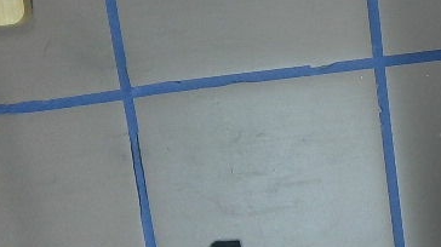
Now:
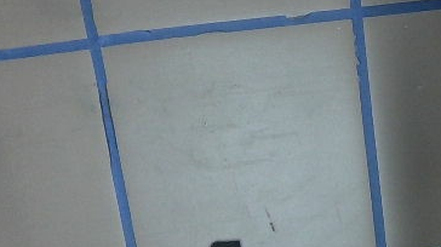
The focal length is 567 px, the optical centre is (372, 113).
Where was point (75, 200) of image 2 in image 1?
[105, 246]
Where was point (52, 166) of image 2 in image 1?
[84, 213]
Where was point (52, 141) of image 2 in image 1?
[85, 188]
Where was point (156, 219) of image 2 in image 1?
out of view
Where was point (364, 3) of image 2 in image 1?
[386, 52]
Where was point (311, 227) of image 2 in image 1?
out of view
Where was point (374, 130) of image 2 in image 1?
[397, 176]
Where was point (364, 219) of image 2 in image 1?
out of view
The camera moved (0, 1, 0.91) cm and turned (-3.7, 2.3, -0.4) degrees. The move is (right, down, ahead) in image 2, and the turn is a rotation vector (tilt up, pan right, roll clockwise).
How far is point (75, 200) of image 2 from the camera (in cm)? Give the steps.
In image 1: (105, 246)
Lens distortion: small
Corrected for the turn = (105, 246) rotated by (3.7, -2.3, 0.4) degrees = (80, 208)
Disparity in y = 208 - 200 = 8 px, too small to triangulate
Depth by eye ≈ 54.2 cm
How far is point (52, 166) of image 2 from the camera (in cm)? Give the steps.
In image 1: (84, 213)
Lens distortion: small
Corrected for the turn = (84, 213) rotated by (3.7, -2.3, 0.4) degrees = (57, 175)
Disparity in y = 175 - 166 = 9 px, too small to triangulate
Depth by eye ≈ 53.6 cm
